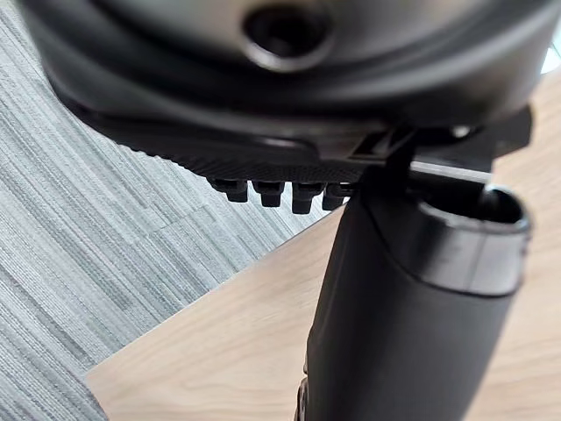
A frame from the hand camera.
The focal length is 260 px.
**Question:** What distance separates point x=172, y=365 from the camera, in cm?
**Answer:** Estimated at 31.9 cm.

**Question:** what is distance of point x=290, y=76 to the camera
Give it in cm.
**Answer:** That's 4.8 cm.

**Question:** What depth would a depth sensor at the camera report for point x=341, y=290, in cm?
**Answer:** 6.2 cm, roughly.

**Question:** Distance from point x=180, y=392 to point x=31, y=132, in cm?
**Answer:** Approximately 72.1 cm.

**Question:** Tell me whether point x=31, y=132 is closer to the camera than point x=180, y=392.
**Answer:** No.

**Question:** From the camera's point of view, how much farther is point x=535, y=384 than point x=468, y=132, in cm?
**Answer:** Point x=535, y=384 is 7.4 cm farther back.

